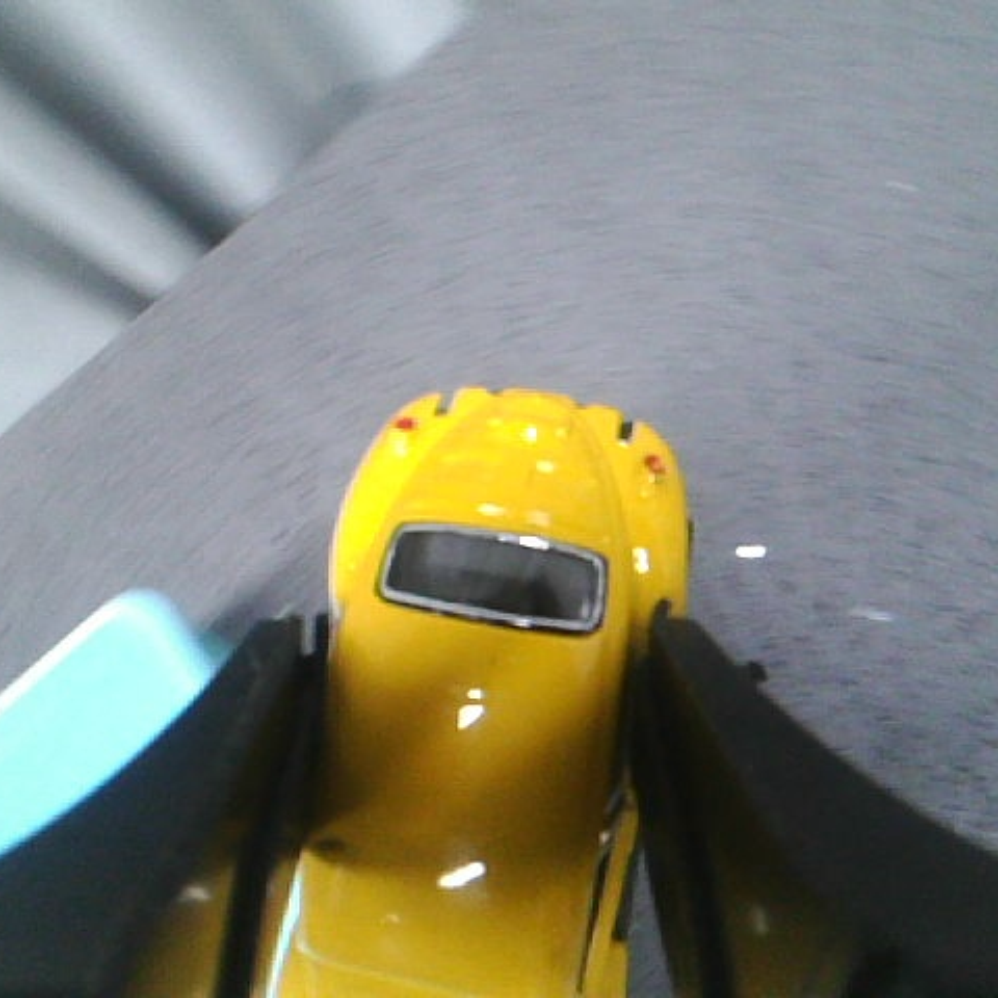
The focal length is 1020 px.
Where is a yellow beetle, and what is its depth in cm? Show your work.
Position in the image: (514, 541)
Endpoints: (329, 681), (618, 727)
Size in pixels = √((618 - 329)² + (727 - 681)²) = 293 px
Physical size ≈ 3.2 cm
Depth = focal length × physical size / size in pixels = 1020 × 3.2 / 293 = 11.1 cm
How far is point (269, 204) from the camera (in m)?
0.444
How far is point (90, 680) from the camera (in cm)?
27.7
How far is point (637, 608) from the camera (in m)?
0.119
